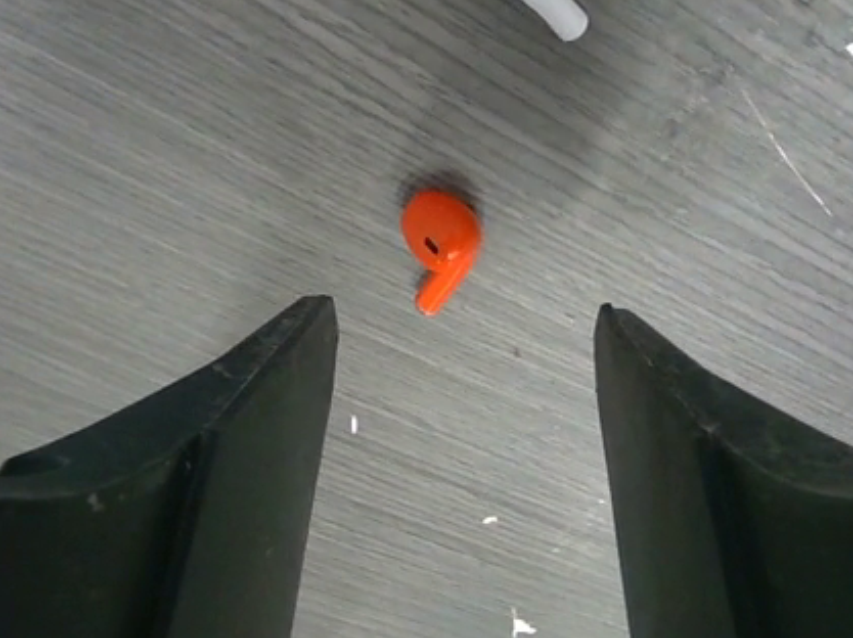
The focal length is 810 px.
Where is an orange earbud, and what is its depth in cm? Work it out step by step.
Position in the image: (442, 230)
Opposite edges: (415, 255), (479, 242)
Apparent size = sqrt((479 - 415)^2 + (255 - 242)^2) = 65 px
Real size: about 1.3 cm
Depth = focal length * real size / apparent size = 810 * 1.3 / 65 = 16.2 cm
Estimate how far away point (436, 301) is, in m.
0.176
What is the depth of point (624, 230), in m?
0.168
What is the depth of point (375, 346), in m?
0.194
